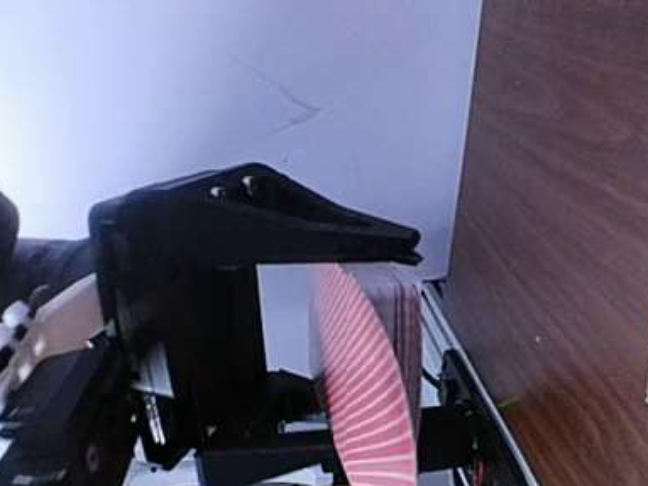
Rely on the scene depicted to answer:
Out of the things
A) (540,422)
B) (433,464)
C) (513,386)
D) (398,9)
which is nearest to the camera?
(540,422)

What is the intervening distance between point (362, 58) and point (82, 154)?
0.31 m

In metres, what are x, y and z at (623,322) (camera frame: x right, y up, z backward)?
(0.173, -0.045, -0.299)

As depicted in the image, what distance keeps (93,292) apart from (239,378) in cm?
7.1

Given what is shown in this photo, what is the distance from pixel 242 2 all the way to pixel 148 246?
16.71 inches

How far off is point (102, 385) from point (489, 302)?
41.5 centimetres

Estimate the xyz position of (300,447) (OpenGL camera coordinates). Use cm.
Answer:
(-0.9, -6.8, -18.5)

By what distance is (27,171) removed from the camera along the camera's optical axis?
1.891 ft

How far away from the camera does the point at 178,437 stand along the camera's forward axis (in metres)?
0.20

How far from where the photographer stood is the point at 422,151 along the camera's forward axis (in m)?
0.60

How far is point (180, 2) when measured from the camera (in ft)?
1.70

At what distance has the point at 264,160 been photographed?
0.60 m

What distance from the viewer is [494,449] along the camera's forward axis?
0.46 meters

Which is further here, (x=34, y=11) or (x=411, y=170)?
(x=411, y=170)

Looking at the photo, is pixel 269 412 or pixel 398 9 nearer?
pixel 269 412

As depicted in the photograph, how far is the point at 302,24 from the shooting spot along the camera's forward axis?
0.54 metres

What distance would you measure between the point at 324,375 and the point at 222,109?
1.417ft

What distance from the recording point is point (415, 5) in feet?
1.74

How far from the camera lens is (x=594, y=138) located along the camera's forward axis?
326mm

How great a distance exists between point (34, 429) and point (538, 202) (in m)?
0.38

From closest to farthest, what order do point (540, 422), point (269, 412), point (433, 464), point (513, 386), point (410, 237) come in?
point (410, 237)
point (269, 412)
point (540, 422)
point (513, 386)
point (433, 464)

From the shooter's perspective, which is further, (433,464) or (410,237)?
(433,464)

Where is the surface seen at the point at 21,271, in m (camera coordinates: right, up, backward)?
(-0.125, -0.010, -0.214)
